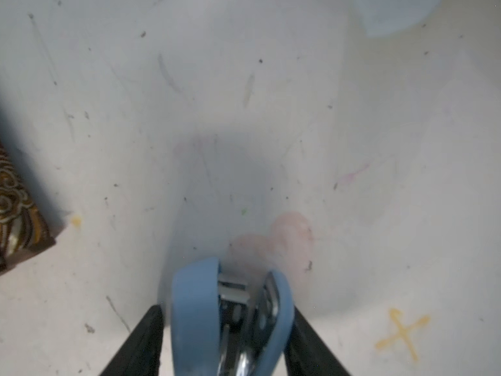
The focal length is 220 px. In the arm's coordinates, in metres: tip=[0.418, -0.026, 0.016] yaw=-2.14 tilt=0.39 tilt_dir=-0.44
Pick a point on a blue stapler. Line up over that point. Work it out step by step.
Blue stapler: at (195, 317)
Going straight down, the gripper lands at: (216, 315)
Error right in the picture ≈ -0.006 m
Error up in the picture ≈ 0.013 m
Picture right, in the arm's axes = (cos(yaw), sin(yaw)) = (cos(-2.14), sin(-2.14)) = (-0.539, -0.842)
Picture up, in the arm's axes = (-sin(yaw), cos(yaw)) = (0.842, -0.539)
Move = error right × picture right + error up × picture up = -0.006 × (-0.539, -0.842) + 0.013 × (0.842, -0.539) = (0.014, -0.002) m
Target = tip + move = (0.418, -0.026) + (0.014, -0.002) = (0.432, -0.028) m
Length of the move = √(0.014² + (-0.002)²) = 0.014 m
Lined up already (within 0.02 m)? 0.014 < 0.02, so yes
